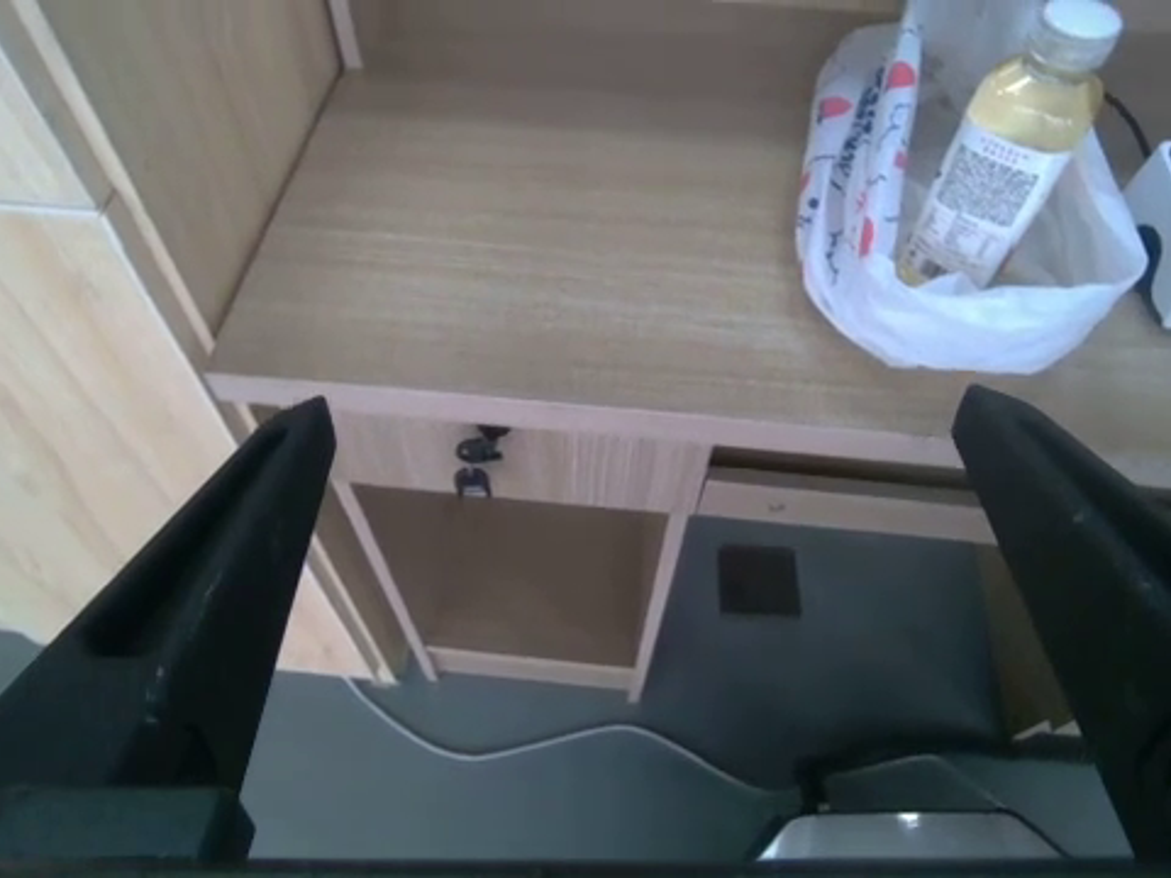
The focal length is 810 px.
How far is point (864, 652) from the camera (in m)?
1.134
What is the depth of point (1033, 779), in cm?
104.3
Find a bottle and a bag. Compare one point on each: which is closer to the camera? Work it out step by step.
Bottle: pixel (1030, 118), depth ~ 42.1 cm
Bag: pixel (903, 71), depth ~ 51.5 cm
Comparison: 42.1 < 51.5
Answer: bottle
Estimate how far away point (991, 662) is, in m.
1.125
